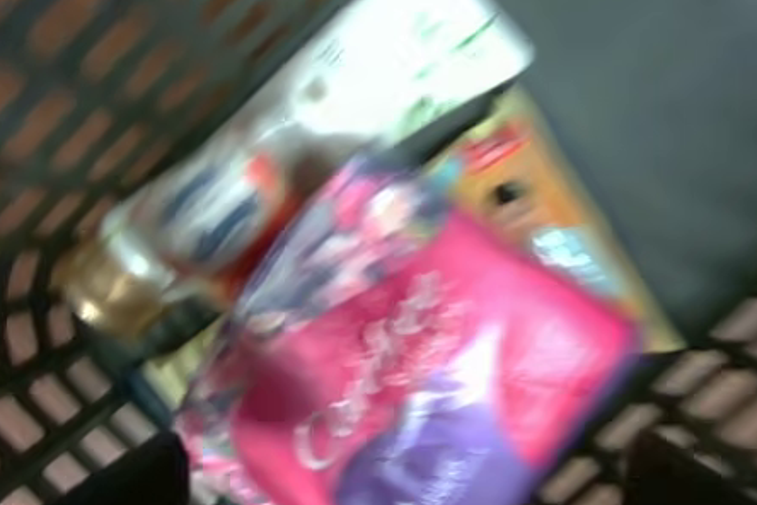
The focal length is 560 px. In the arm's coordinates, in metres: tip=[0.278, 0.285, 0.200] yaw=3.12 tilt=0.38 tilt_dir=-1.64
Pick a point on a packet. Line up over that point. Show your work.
Packet: at (406, 376)
Where the gripper would land: (387, 351)
Offset right in the picture ≈ 0.006 m
Offset up in the picture ≈ -0.008 m
Picture right, in the arm's axes = (cos(yaw), sin(yaw)) = (cos(3.12), sin(3.12)) = (-1.000, 0.022)
Picture up, in the arm's axes = (-sin(yaw), cos(yaw)) = (-0.022, -1.000)
Move = offset right × picture right + offset up × picture up = 0.006 × (-1.000, 0.022) + (-0.008) × (-0.022, -1.000) = (-0.006, 0.008) m
Goal = tip + move = (0.278, 0.285) + (-0.006, 0.008) = (0.272, 0.293) m
Length of the move = √((-0.006)² + 0.008²) = 0.010 m
Lined up before moving (within 0.02 m)? 0.010 < 0.02, so yes
